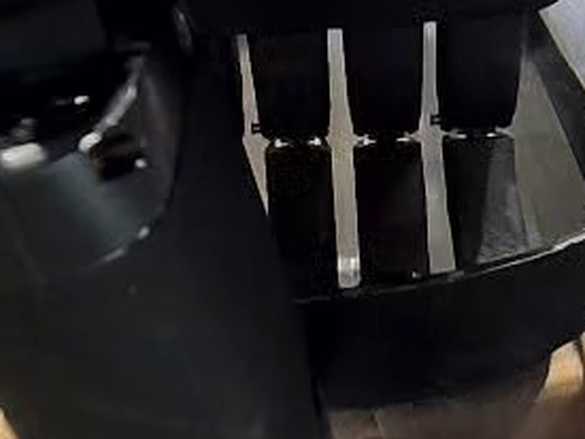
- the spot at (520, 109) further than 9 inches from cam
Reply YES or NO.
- NO.
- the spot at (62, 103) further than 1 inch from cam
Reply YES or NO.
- YES.
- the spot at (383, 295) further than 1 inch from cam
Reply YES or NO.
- YES.
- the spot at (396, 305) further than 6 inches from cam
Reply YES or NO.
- NO.
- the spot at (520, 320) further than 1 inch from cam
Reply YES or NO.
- YES.
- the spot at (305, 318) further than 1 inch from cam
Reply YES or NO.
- YES.
